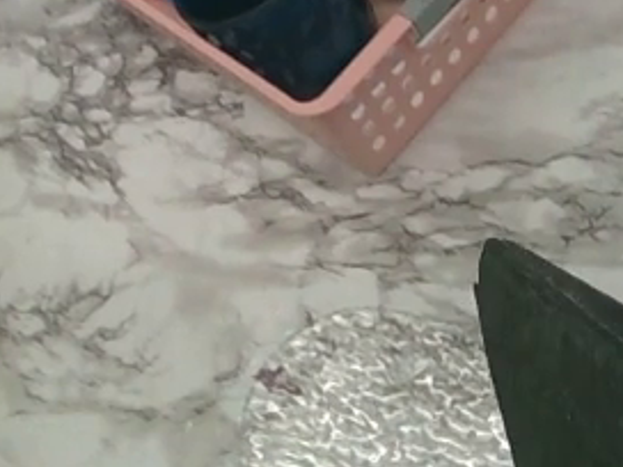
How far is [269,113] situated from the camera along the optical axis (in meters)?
0.525

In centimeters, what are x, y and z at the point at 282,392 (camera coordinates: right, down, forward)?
(-1.4, 7.6, 44.4)

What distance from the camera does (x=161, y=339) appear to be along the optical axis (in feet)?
1.604

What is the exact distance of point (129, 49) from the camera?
1.991 ft

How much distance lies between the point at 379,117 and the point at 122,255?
0.605 ft

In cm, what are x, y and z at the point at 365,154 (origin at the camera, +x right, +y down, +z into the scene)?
(2.6, -4.0, 44.9)

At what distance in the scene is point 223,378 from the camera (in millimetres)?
463

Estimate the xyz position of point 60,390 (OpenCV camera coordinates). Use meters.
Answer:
(-0.140, 0.087, 0.503)

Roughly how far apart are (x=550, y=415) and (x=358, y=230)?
34.7 cm

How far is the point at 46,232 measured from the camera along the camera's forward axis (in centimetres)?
56.2

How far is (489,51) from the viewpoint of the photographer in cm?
47.6

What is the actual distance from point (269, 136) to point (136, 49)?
0.146 metres

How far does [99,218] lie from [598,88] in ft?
0.973

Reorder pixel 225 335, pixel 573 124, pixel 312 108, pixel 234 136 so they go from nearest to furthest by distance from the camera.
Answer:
pixel 312 108 → pixel 573 124 → pixel 225 335 → pixel 234 136

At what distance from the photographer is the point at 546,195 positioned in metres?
0.429

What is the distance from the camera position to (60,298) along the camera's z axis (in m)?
0.533

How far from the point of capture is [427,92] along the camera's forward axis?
453mm

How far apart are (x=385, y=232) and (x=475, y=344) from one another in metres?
0.076

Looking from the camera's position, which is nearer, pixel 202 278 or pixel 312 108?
pixel 312 108

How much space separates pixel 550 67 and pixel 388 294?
14.1 centimetres

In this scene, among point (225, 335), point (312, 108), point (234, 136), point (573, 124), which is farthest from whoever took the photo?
point (234, 136)

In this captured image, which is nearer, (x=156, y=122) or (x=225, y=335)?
(x=225, y=335)

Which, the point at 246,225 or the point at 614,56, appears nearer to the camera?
the point at 614,56
